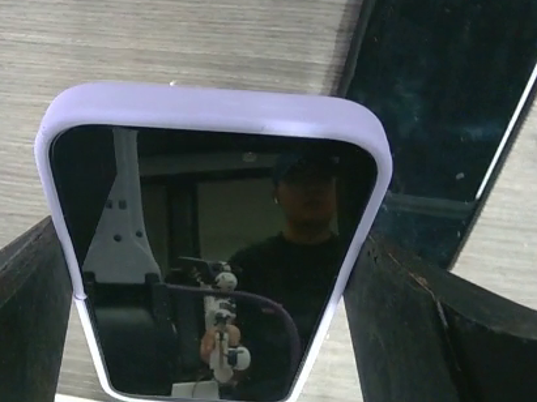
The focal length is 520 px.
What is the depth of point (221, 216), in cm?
12.1
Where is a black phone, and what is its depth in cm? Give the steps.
Position in the image: (468, 9)
Opposite edges: (353, 39), (522, 118)
Apparent size = √((522 − 353)² + (118 − 39)²) = 187 px
Real size ≈ 7.6 cm
Depth = focal length × real size ÷ apparent size = 520 × 7.6 ÷ 187 = 21.1 cm
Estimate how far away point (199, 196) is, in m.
0.117
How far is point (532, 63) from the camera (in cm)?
19.7
